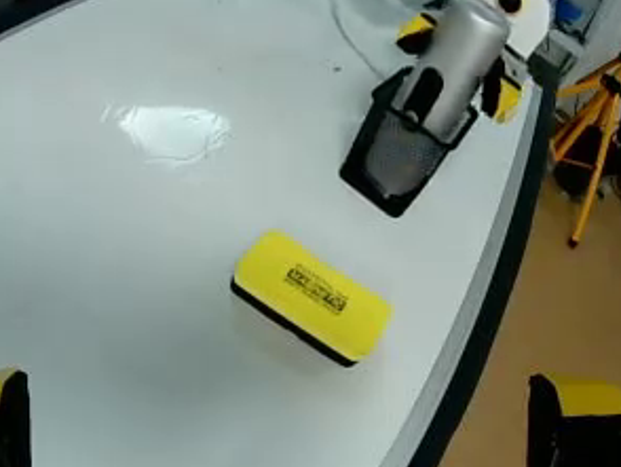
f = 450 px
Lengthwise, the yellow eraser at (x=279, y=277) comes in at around 0.108 meters.
